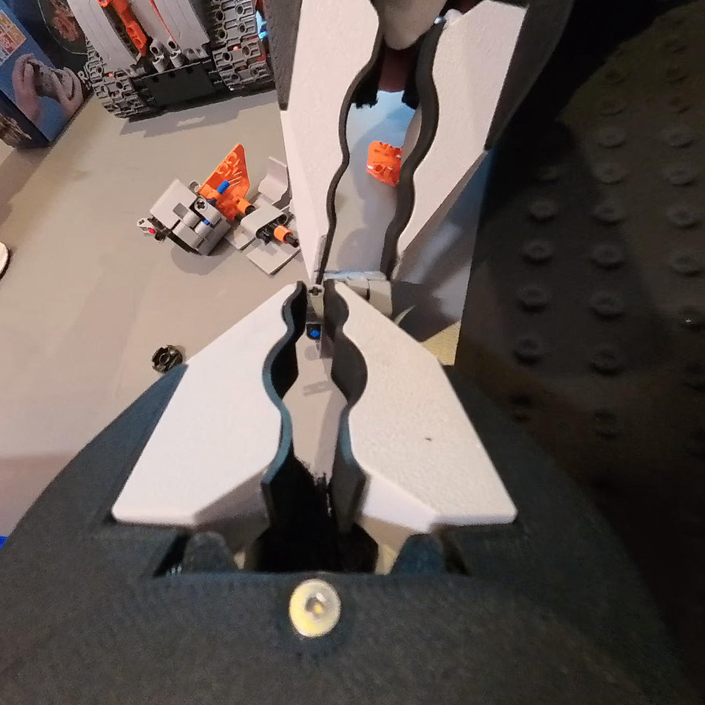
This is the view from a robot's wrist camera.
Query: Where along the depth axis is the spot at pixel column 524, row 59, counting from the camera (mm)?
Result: 128 mm
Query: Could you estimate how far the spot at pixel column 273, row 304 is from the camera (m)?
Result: 0.114 m
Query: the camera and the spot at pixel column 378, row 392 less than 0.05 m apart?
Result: No
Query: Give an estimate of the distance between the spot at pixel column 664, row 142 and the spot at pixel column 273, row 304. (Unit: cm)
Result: 18.2 cm
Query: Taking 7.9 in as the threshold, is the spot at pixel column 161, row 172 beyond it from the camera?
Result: Yes
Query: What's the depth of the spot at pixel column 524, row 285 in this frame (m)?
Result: 0.166 m
